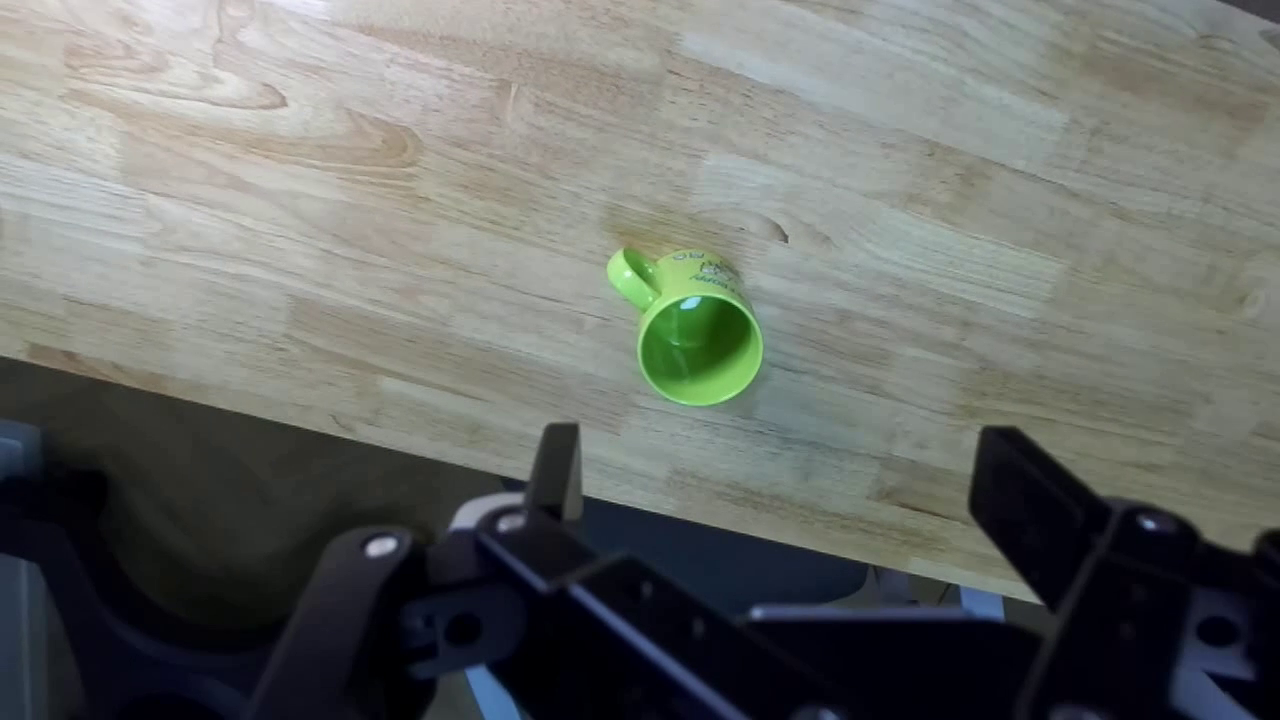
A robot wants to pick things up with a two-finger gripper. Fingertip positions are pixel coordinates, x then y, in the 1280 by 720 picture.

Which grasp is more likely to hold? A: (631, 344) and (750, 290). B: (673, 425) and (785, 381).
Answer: A

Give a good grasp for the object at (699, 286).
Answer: [[631, 342], [753, 296]]

